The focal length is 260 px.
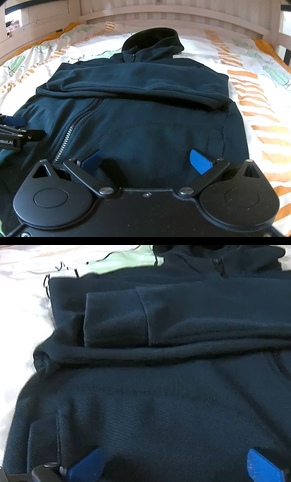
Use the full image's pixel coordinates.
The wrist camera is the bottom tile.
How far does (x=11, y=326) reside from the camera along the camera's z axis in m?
0.263

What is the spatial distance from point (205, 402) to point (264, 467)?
7.3cm

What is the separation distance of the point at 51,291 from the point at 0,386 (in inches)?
5.18

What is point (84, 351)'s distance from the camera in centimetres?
20.3

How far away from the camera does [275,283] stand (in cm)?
27.5

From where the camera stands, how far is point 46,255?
0.494 m

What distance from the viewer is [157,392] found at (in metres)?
0.180

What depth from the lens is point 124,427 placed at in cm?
15.9

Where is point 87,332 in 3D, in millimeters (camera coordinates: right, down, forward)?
(-48, -26, 210)

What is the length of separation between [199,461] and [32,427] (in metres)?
0.105

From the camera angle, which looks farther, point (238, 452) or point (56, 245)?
point (56, 245)

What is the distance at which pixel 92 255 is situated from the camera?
0.470 metres

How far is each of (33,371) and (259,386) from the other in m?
0.183

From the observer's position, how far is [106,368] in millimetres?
202

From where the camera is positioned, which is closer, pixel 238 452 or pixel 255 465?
pixel 255 465

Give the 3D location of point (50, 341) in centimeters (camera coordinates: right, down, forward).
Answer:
(-7.9, -2.0, 20.8)

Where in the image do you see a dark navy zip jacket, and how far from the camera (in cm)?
(213, 384), 18.1 cm

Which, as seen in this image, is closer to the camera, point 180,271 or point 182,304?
point 182,304
